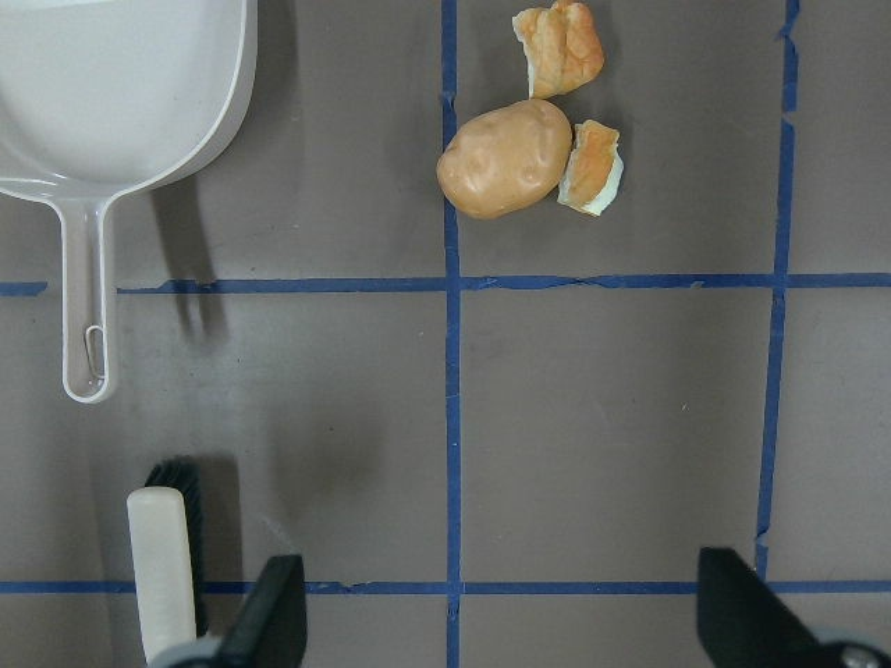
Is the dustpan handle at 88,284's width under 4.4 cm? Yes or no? yes
